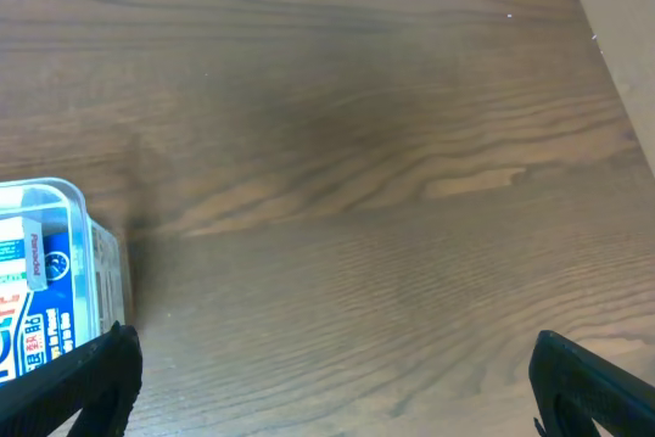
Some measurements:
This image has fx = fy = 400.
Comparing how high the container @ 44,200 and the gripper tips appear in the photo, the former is higher.
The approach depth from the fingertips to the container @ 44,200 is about 168 mm.
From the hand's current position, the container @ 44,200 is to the left.
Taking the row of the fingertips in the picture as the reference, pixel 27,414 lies below it.
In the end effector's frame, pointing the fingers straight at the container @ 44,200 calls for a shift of 194 mm left and 27 mm down.
